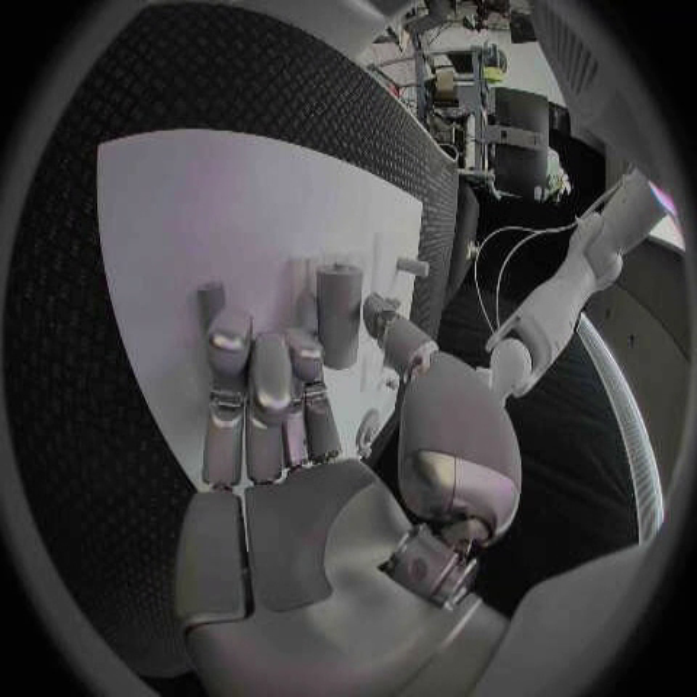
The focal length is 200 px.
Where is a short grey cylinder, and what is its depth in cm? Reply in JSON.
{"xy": [340, 286], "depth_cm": 12.4}
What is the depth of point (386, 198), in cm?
19.9
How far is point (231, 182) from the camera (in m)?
0.082
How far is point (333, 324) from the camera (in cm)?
13.7
